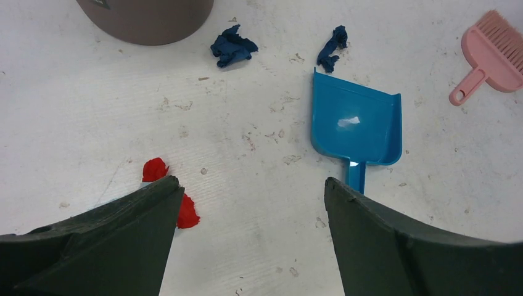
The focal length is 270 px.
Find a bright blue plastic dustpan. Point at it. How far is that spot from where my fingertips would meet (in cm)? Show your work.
Where the fingertips would meet: at (250, 181), depth ≈ 14.9 cm
Bright blue plastic dustpan: at (356, 126), depth ≈ 33.8 cm
Forward = object depth − fingertip depth = 33.8 − 14.9 = 18.9 cm
Right of the fingertips ≈ 12.8 cm
Down from the fingertips ≈ -4.8 cm
Distance = √(forward² + right² + down²) = √(18.9² + 12.8² + (-4.8)²) = 23.3 cm
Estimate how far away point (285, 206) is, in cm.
29.9
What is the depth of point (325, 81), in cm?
34.2
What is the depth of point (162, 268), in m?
0.12
